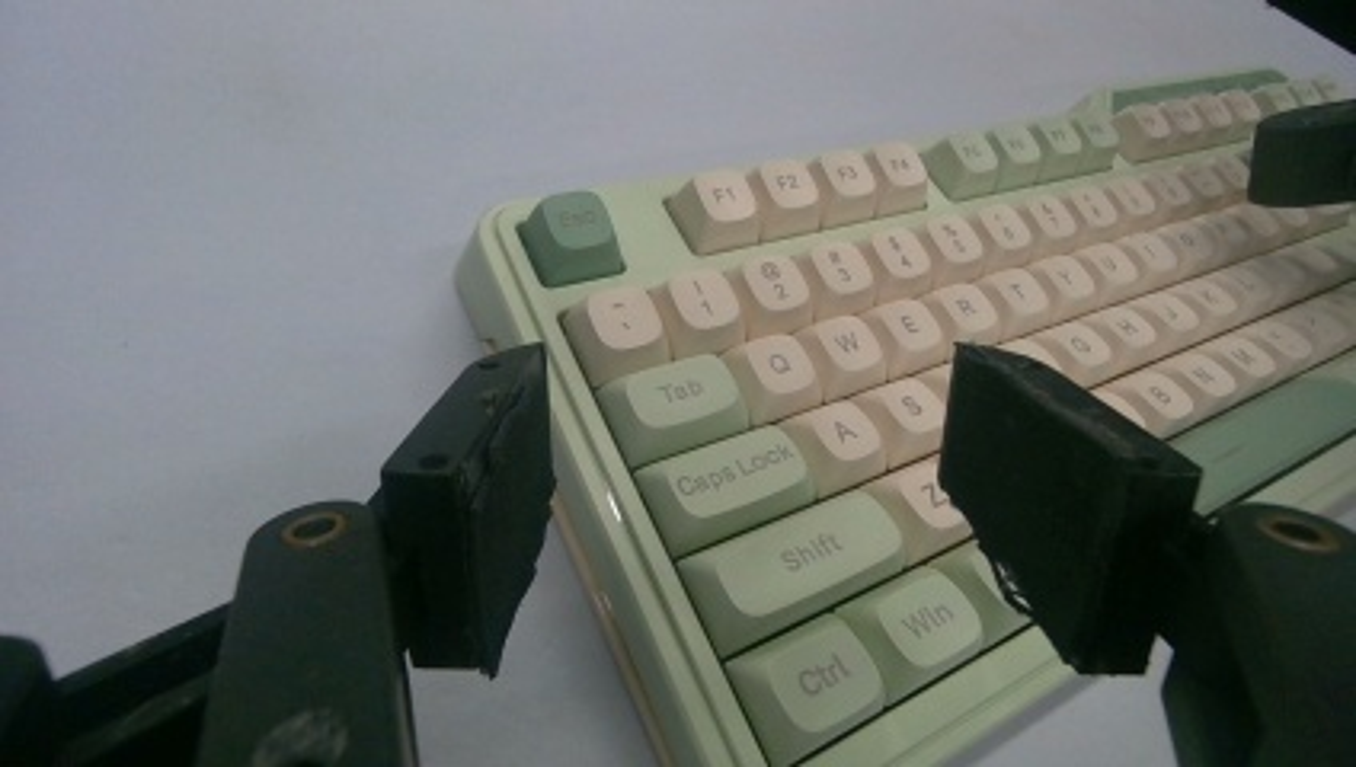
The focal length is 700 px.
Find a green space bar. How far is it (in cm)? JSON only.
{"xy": [1296, 420], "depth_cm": 17.3}
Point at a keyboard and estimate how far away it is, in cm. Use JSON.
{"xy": [746, 298], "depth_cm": 15.3}
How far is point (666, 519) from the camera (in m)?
0.124
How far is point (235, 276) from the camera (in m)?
0.171
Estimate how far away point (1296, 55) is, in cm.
40.8
